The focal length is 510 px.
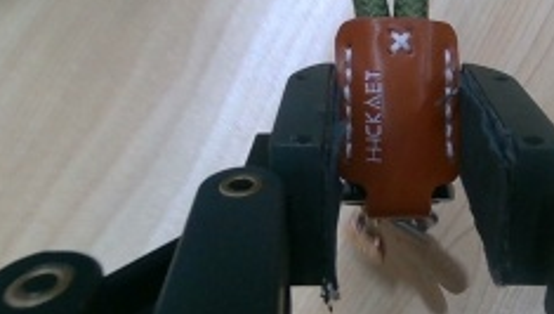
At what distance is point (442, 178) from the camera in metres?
0.097

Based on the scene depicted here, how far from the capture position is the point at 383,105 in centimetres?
9.5

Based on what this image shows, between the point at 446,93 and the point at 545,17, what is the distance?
11.5cm

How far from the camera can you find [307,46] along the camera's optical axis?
0.192m

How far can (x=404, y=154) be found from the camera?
95 mm

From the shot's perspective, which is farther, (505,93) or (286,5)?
(286,5)

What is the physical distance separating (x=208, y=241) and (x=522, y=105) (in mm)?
58

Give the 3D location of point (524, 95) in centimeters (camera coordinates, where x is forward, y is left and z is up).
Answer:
(8.7, -4.5, 1.1)

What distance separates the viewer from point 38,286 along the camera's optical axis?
0.225 ft

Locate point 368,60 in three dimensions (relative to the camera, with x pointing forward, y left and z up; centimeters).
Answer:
(9.4, -1.7, 1.8)

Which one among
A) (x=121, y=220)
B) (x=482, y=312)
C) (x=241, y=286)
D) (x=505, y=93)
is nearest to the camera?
(x=241, y=286)

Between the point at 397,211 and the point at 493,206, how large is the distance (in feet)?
0.068

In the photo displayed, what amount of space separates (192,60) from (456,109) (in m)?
0.125

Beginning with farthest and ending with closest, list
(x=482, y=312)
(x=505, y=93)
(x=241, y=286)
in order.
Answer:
1. (x=482, y=312)
2. (x=505, y=93)
3. (x=241, y=286)

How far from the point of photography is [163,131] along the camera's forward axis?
0.655 feet

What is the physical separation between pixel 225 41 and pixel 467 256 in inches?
4.74

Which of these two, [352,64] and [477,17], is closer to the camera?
[352,64]

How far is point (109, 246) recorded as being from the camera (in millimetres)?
201

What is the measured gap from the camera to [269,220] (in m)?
0.071

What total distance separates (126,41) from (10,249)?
86mm

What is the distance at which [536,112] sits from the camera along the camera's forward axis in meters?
0.082

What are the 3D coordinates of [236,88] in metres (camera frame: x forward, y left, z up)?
(0.196, 0.014, 0.026)

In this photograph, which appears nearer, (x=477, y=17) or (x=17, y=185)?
(x=477, y=17)
